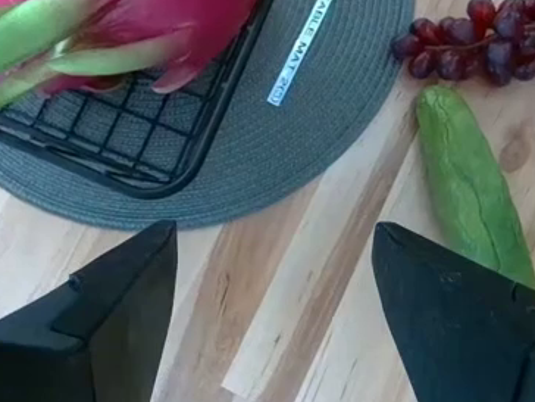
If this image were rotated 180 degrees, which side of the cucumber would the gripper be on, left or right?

right

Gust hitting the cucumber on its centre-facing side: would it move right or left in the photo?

right

